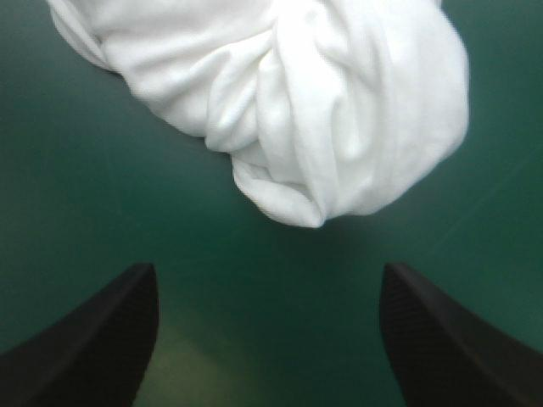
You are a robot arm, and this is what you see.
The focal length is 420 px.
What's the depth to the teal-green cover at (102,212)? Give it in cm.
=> 21.0
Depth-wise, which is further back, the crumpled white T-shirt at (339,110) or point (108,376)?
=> crumpled white T-shirt at (339,110)
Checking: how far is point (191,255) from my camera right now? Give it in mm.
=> 210
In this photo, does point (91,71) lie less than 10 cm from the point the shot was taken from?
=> no
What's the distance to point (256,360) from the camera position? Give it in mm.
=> 211
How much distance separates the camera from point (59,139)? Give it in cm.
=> 20.9
